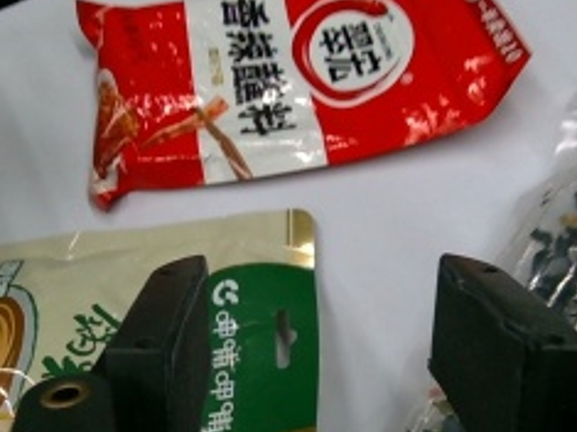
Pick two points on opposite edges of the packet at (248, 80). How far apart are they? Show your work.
True size ≈ 20.3 cm
Edge pixels: (98, 103), (518, 41)
Size in the image = √((518 - 98)² + (103 - 41)²) = 425 px
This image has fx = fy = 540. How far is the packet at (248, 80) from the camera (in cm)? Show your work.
Depth = focal length × true size / size in the image = 540 × 20.3 / 425 = 25.8 cm
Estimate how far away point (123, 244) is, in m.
0.244
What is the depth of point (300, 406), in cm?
17.8
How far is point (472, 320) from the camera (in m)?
0.082
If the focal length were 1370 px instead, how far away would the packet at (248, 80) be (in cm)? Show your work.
Depth = focal length × true size / size in the image = 1370 × 20.3 / 425 = 65.4 cm
